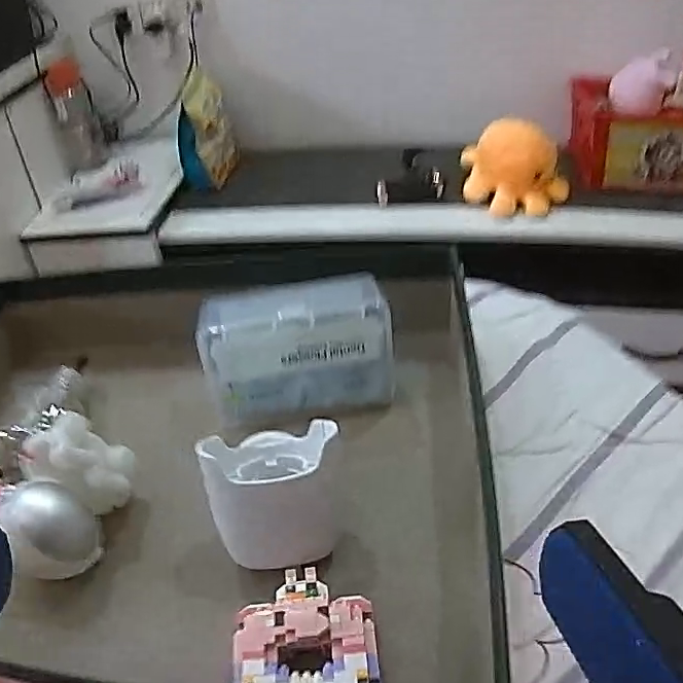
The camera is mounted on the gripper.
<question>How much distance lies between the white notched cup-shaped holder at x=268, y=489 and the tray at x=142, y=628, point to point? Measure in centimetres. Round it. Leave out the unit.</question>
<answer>8</answer>
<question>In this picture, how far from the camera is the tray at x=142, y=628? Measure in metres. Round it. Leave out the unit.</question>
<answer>0.24</answer>
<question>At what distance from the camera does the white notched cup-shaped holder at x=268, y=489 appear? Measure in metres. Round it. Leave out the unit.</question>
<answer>0.23</answer>
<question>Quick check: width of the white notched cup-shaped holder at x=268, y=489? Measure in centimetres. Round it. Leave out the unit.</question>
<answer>5</answer>
